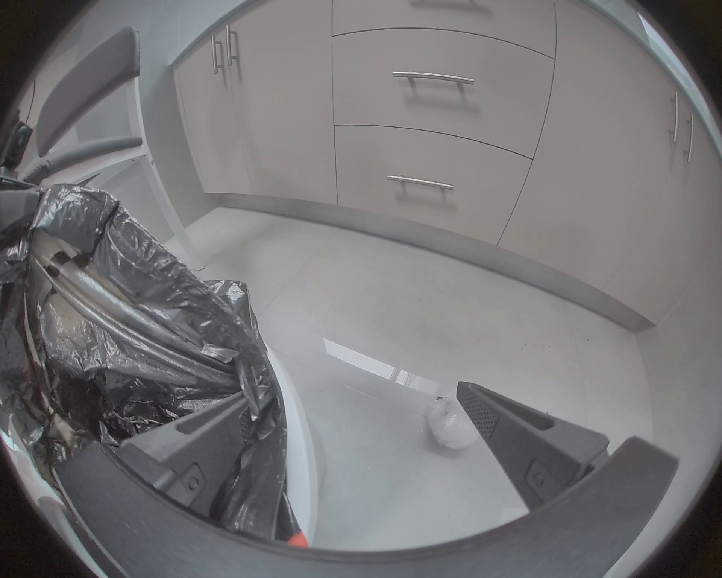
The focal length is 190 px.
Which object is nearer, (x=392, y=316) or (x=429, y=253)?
(x=392, y=316)

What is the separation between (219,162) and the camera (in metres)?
0.590

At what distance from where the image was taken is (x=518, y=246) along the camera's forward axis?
0.397 metres

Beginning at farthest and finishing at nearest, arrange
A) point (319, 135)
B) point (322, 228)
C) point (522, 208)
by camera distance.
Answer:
point (322, 228)
point (319, 135)
point (522, 208)

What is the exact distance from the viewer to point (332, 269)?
0.526m

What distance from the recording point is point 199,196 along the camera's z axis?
2.457 feet

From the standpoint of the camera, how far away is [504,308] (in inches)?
17.10

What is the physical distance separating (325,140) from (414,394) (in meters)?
0.604

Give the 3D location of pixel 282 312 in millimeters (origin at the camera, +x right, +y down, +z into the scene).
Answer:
(-179, 52, 427)

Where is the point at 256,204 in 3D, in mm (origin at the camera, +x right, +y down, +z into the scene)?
(-466, -380, 770)

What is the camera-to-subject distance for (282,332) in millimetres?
392

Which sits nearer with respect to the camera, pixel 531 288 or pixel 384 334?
pixel 384 334

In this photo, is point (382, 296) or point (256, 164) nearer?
point (382, 296)

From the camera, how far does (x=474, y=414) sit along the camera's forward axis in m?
0.075

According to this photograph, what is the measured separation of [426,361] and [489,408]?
30.8 centimetres

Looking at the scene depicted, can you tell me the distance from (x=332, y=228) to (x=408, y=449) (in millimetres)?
654

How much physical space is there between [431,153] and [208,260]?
0.733 metres

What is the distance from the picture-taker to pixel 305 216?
2.329 ft

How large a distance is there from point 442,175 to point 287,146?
17.18 inches

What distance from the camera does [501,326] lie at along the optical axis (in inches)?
15.75

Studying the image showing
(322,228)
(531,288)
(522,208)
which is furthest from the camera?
(322,228)

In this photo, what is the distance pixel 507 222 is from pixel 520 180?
103 mm

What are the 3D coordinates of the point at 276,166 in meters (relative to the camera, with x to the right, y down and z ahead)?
(-0.269, -0.391, 0.529)
